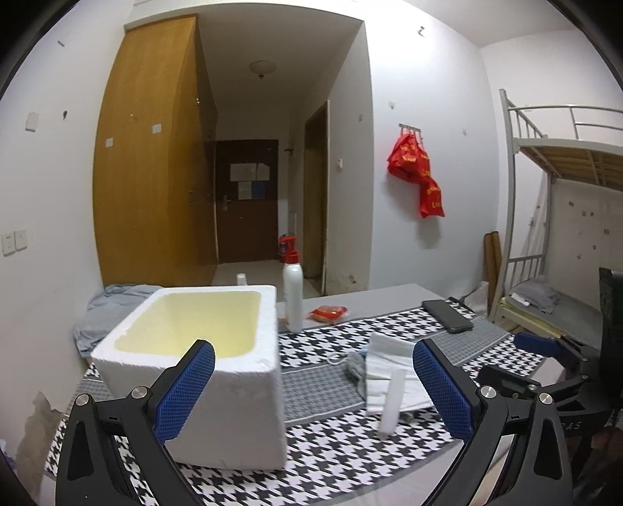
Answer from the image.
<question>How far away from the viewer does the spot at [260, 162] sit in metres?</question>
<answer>3.57m.</answer>
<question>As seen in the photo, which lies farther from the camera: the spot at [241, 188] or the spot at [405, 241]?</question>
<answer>The spot at [241, 188].</answer>
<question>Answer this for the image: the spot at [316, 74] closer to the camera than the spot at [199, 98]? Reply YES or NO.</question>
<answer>NO.</answer>
